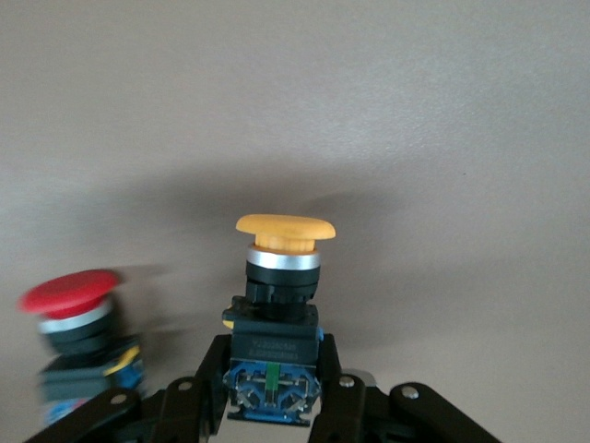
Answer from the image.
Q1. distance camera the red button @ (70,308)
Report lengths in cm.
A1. 16.2 cm

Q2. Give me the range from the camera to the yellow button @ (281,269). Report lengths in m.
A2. 0.135 m

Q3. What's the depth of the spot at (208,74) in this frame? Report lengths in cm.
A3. 16.8 cm

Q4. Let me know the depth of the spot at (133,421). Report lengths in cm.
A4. 10.5 cm

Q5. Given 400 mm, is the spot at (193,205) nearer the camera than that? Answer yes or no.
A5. yes

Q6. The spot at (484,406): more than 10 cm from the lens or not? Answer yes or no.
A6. yes

